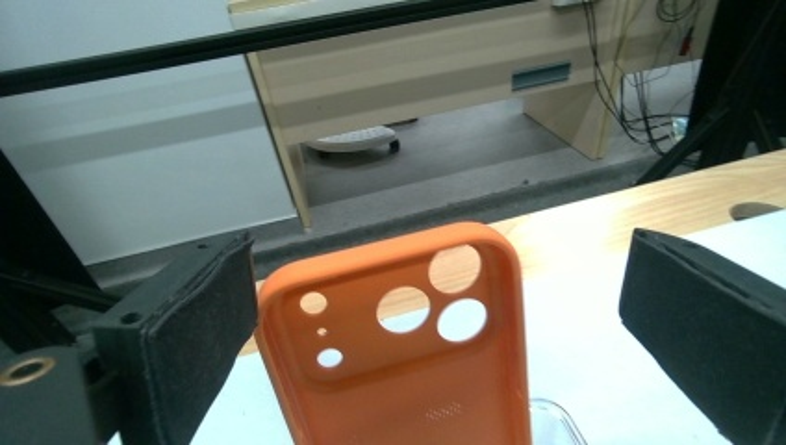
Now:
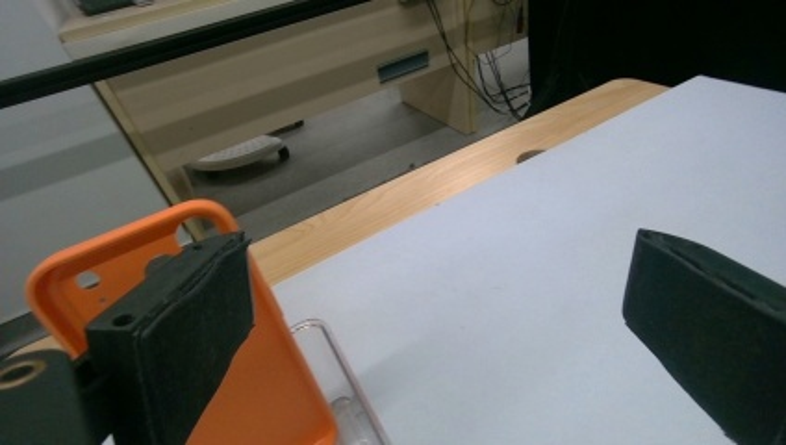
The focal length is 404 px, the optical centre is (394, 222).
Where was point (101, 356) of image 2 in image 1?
on the gripper
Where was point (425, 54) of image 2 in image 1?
[567, 66]
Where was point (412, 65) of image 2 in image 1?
[550, 77]
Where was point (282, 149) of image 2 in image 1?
[394, 141]
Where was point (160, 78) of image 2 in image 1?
[302, 56]
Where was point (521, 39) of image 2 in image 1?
[683, 63]
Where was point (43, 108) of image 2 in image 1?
[201, 70]
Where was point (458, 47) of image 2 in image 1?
[606, 63]
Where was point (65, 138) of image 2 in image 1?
[212, 100]
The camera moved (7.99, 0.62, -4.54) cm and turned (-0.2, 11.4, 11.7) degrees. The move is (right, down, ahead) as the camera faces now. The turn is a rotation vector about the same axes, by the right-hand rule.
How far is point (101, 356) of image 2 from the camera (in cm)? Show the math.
Same point in image 1: it moves with the camera, so can't triangulate
Depth by eye ≈ 5.7 cm
